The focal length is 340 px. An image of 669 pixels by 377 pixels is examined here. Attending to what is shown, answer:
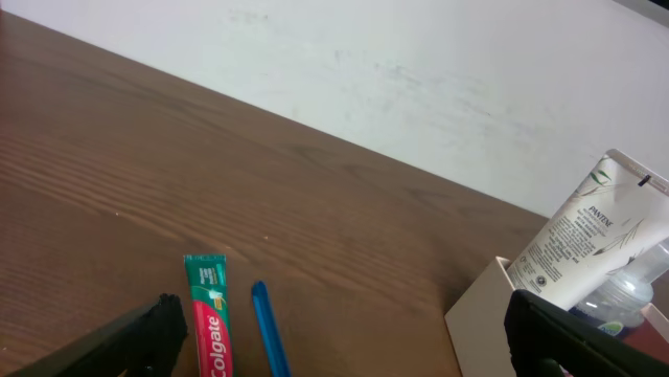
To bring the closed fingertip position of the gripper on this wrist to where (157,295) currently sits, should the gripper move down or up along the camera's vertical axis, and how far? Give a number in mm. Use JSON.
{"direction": "down", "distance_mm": 48}

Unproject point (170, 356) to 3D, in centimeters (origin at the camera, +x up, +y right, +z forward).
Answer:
(-4.4, -4.4, 8.8)

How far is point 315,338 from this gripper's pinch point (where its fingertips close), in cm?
20.5

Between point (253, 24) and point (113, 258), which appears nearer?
point (113, 258)

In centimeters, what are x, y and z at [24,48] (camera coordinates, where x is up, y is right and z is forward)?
(19.8, -44.0, 47.3)

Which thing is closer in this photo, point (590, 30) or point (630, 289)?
point (630, 289)

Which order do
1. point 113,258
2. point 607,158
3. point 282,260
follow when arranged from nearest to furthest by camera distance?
point 607,158, point 113,258, point 282,260

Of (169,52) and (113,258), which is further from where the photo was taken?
(169,52)

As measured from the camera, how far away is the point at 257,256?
0.328 m

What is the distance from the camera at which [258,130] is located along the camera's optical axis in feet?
1.748

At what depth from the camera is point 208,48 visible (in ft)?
1.827

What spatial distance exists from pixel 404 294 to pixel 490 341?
10.1cm

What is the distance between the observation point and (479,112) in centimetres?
58.6

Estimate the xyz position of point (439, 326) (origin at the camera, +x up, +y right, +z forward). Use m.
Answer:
(-0.138, 0.103, 0.341)

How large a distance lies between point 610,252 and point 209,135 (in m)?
0.454

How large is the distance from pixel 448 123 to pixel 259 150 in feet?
1.092

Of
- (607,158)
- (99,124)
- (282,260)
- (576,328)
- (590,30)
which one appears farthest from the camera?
(590,30)

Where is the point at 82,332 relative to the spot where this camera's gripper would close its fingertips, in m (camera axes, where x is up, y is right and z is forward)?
(-0.059, -0.166, 0.124)

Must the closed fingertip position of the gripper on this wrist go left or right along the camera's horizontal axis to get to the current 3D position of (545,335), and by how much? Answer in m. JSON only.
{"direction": "right", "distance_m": 0.049}

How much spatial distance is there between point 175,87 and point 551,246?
55.5 centimetres

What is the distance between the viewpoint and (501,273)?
11.27 inches

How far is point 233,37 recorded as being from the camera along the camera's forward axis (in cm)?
54.5

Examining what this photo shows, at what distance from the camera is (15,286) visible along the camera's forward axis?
0.745 ft

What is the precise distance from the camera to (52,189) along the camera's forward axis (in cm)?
30.2

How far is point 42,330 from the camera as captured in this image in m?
0.212

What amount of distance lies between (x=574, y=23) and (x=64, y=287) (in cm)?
69.4

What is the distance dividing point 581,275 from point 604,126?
468 mm
